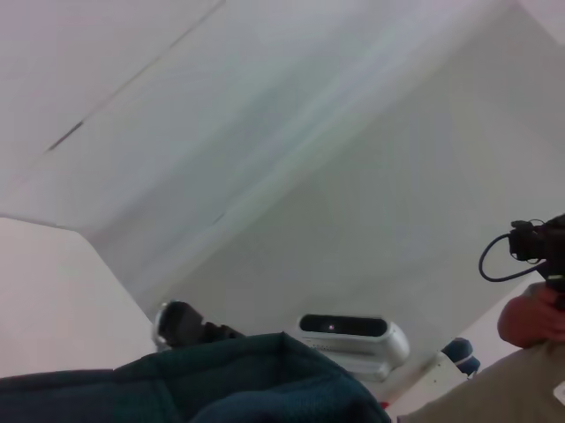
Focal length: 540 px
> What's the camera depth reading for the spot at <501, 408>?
Measured from the camera, the spot at <501, 408> is 0.779 m away.
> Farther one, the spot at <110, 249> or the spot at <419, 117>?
Seen from the camera, of the spot at <110, 249> and the spot at <419, 117> the further one is the spot at <419, 117>.
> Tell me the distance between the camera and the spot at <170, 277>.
The depth at the spot at <170, 277> is 1.415 m.
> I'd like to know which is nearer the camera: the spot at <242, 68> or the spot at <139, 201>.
In the depth comparison of the spot at <242, 68> and the spot at <139, 201>, the closer one is the spot at <242, 68>.
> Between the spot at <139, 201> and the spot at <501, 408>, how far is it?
Going straight from the spot at <501, 408> to the spot at <139, 201> covers 0.625 m.
